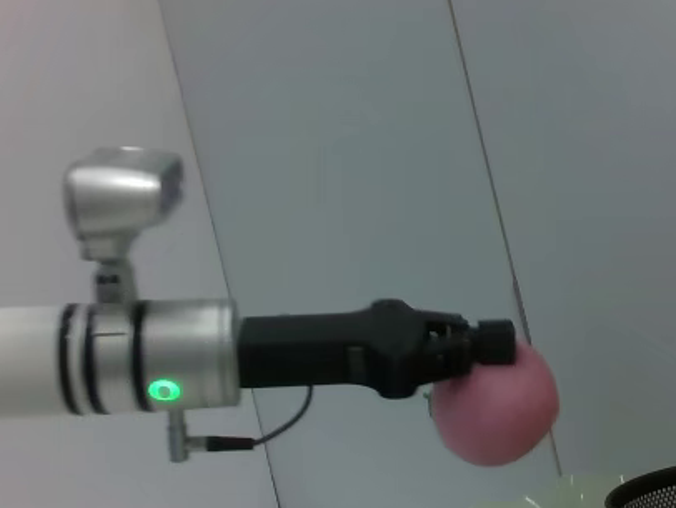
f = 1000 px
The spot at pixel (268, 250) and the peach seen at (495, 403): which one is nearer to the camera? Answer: Of the spot at pixel (268, 250) and the peach seen at (495, 403), the shallower in depth is the peach seen at (495, 403).
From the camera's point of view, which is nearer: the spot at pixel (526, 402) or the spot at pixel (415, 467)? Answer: Of the spot at pixel (526, 402) and the spot at pixel (415, 467), the lower depth value goes to the spot at pixel (526, 402).
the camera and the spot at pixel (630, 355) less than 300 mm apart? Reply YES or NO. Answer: NO
